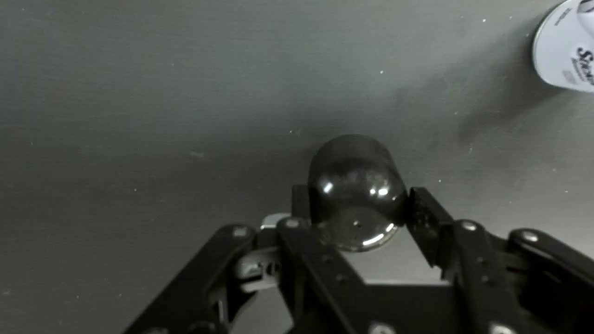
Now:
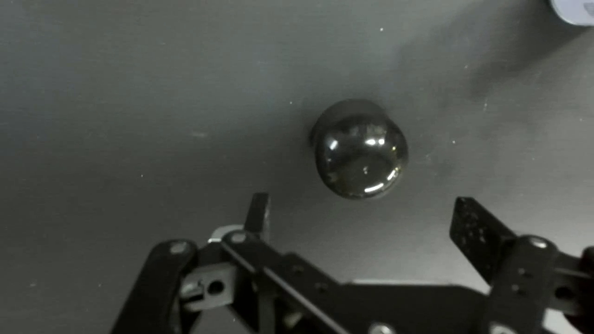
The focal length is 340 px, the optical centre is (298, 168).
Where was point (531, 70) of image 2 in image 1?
[513, 122]
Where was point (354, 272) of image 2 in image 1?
hidden
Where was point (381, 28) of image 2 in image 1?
[381, 71]
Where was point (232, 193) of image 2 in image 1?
[224, 212]
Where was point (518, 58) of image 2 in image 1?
[502, 110]
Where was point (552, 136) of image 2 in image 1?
[529, 182]
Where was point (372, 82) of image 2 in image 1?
[368, 119]
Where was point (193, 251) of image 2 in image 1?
on the gripper
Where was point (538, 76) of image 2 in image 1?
[519, 128]
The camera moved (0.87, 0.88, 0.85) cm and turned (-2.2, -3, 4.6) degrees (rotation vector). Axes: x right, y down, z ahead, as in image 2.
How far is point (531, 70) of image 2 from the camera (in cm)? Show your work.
In image 1: (513, 122)
Lens distortion: small
Corrected for the turn = (513, 122) rotated by (2.2, 3, -4.6) degrees = (535, 88)
Disparity in y = 88 - 70 = 18 px
Pixels from centre = 88 - 168 = -80 px
Depth = (focal length * move down - pixels from centre * move ahead) / disparity = (340 * 0.88 - (-80) * 0.85) / 18 = (299.2 - (-68)) / 18 = 367.2 / 18 = 20.4 cm
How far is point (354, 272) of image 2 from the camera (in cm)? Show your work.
In image 1: hidden, so can't triangulate
Depth ≈ 27.1 cm
